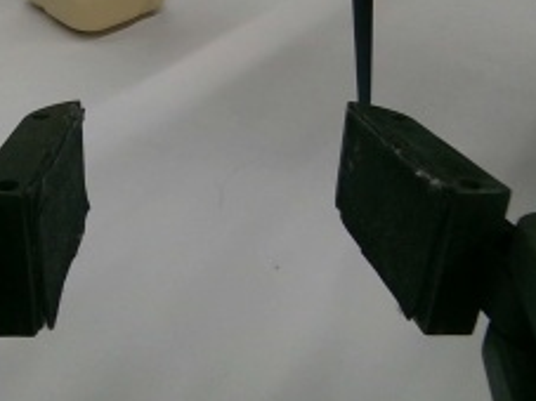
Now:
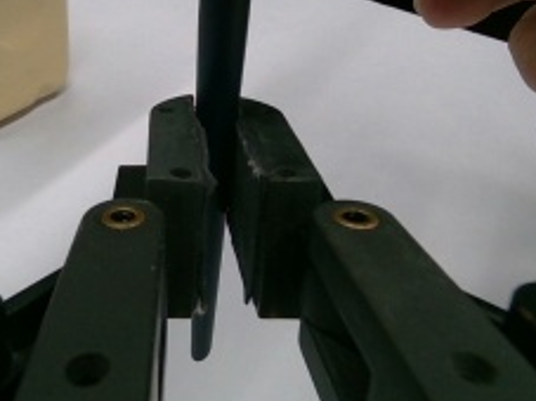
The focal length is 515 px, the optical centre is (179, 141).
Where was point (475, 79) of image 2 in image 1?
[526, 25]
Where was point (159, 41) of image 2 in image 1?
out of view
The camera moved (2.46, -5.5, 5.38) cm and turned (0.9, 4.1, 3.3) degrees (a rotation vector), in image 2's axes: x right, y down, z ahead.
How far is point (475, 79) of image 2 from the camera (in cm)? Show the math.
Same point in image 1: (526, 25)
Lens distortion: small
Without the rotation = (526, 25) rotated by (-0.9, -4.1, -3.3) degrees = (467, 20)
Shift in y = 20 - 79 = -59 px
Pixels from centre = 20 - 141 = -121 px
Depth = (focal length × move down - pixels from centre × move ahead) / shift = (515 × (-5.5) - (-121) × 5.38) / (-59) = (-2832.5 - (-650.98)) / (-59) = -2181.52 / (-59) = 37.0 cm
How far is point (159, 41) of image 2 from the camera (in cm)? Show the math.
Same point in image 1: out of view, so can't triangulate
Estimated depth ≈ 36.4 cm
